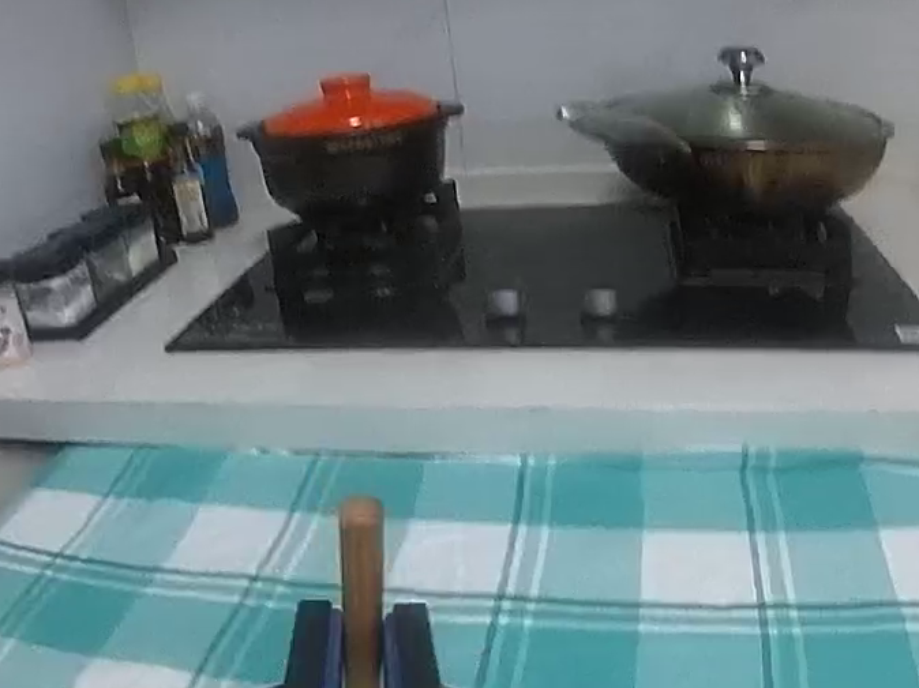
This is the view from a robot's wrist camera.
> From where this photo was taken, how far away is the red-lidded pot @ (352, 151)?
Approximately 81.8 centimetres.
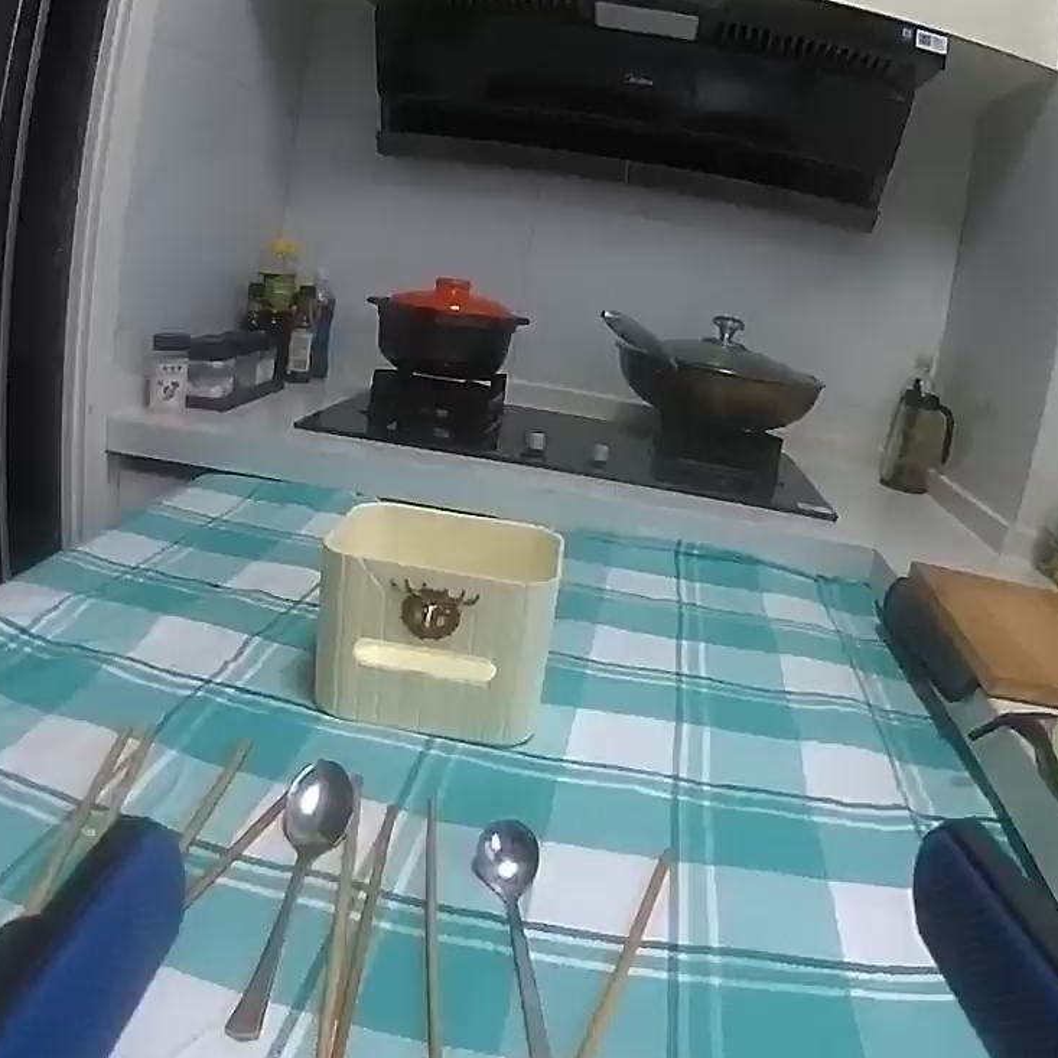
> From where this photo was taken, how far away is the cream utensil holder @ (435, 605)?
Approximately 57.2 centimetres.
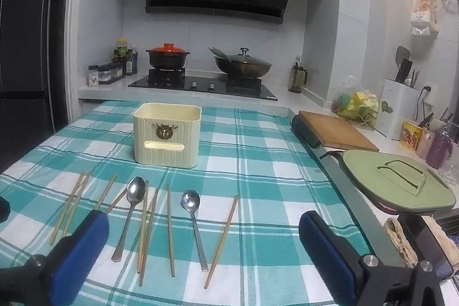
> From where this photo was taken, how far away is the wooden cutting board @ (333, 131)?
Approximately 67.6 centimetres.
